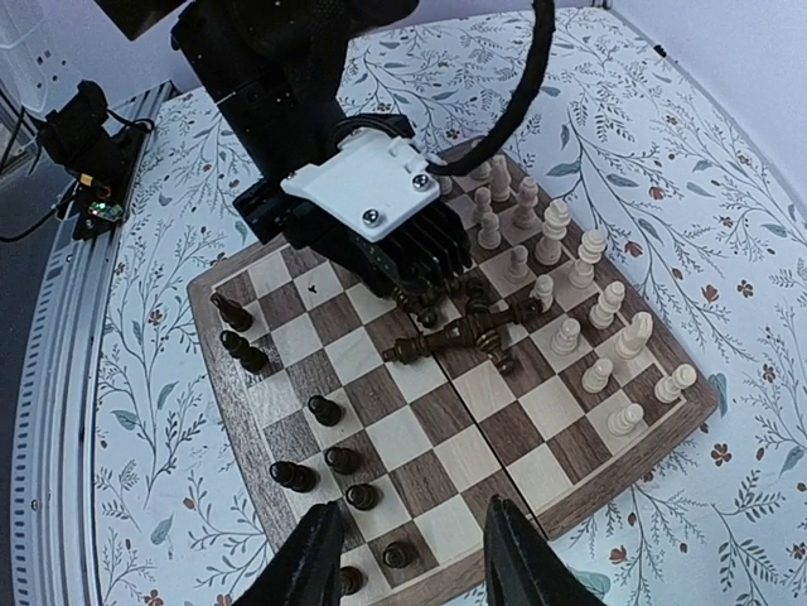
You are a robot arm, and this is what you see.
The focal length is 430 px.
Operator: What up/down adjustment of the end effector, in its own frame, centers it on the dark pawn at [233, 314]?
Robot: down by 1.6 inches
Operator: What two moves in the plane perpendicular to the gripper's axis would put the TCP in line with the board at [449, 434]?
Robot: right by 1.0 inches, down by 3.3 inches
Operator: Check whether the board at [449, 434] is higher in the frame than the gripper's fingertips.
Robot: yes
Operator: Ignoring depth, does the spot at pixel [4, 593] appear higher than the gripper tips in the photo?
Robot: no
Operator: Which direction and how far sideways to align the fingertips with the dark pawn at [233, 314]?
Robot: left by 4.6 inches
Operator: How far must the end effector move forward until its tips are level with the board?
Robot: 4.8 inches
